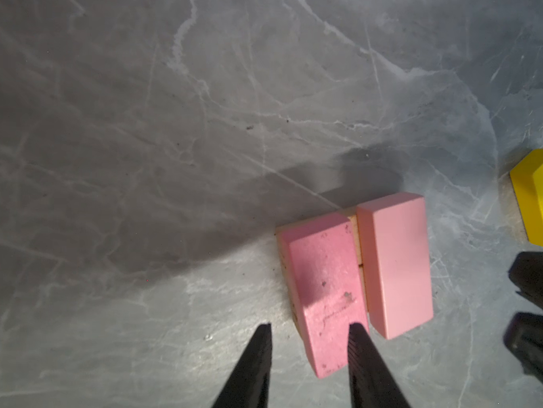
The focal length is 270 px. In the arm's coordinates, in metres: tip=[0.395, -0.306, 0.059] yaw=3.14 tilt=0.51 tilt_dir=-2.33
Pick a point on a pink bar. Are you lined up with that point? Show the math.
Pink bar: pixel (390, 217)
Going straight down, the gripper lands at: (282, 295)
Error right in the picture ≈ 0.044 m
Error up in the picture ≈ 0.036 m
Picture right, in the arm's axes = (cos(yaw), sin(yaw)) = (cos(3.14), sin(3.14)) = (-1.000, 0.002)
Picture up, in the arm's axes = (-sin(yaw), cos(yaw)) = (-0.002, -1.000)
Move = error right · picture right + error up · picture up = 0.044 · (-1.000, 0.002) + 0.036 · (-0.002, -1.000) = (-0.044, -0.036) m
New position = tip + move = (0.395, -0.306) + (-0.044, -0.036) = (0.351, -0.342) m
Distance to move = √((-0.044)² + (-0.036)²) = 0.057 m
Lined up (within 0.02 m)? 0.057 ≥ 0.02, so no
